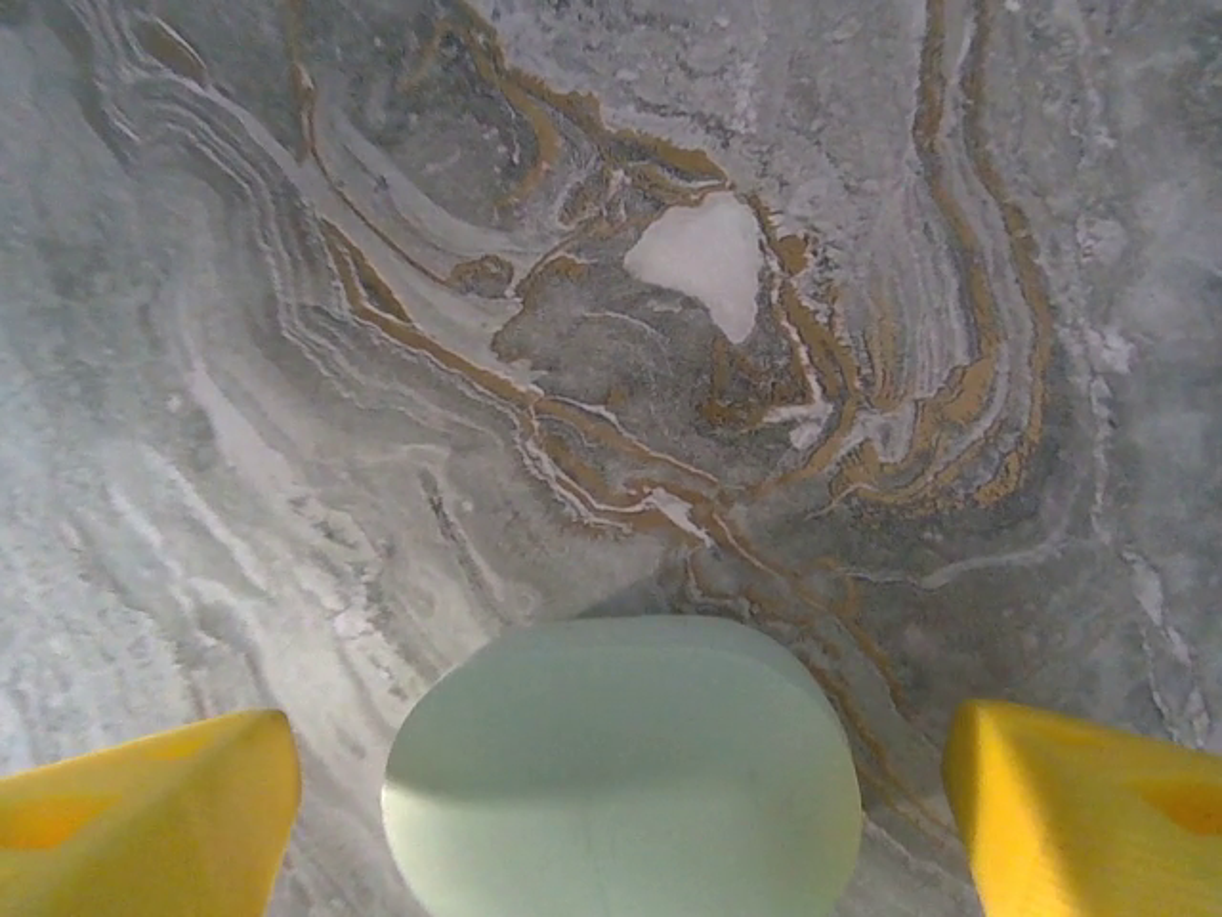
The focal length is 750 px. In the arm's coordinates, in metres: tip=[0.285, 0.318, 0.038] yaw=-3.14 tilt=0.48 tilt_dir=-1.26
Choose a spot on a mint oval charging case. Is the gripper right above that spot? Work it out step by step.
Mint oval charging case: pixel (619, 776)
Where the gripper would land: (621, 741)
Gap right in the picture ≈ 0.001 m
Gap up in the picture ≈ -0.002 m
Picture right, in the arm's axes = (cos(yaw), sin(yaw)) = (cos(-3.14), sin(-3.14)) = (-1.000, -0.002)
Picture up, in the arm's axes = (-sin(yaw), cos(yaw)) = (0.002, -1.000)
Move = gap right × picture right + gap up × picture up = 0.001 × (-1.000, -0.002) + (-0.002) × (0.002, -1.000) = (-0.001, 0.002) m
New position = tip + move = (0.285, 0.318) + (-0.001, 0.002) = (0.284, 0.320) m
Distance to move = √((-0.001)² + 0.002²) = 0.002 m
Lined up (within 0.02 m)? 0.002 < 0.02, so yes
